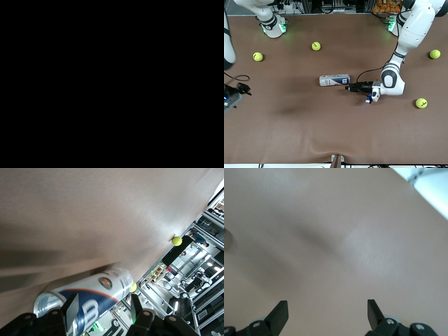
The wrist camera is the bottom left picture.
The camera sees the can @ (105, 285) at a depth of 22.4 centimeters.
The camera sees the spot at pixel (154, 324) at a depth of 10.7 centimeters.
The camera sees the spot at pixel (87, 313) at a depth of 17.5 centimeters.
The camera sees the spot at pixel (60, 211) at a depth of 10.9 centimeters.
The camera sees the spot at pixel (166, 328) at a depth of 10.2 centimeters.
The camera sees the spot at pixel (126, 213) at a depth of 19.5 centimeters.
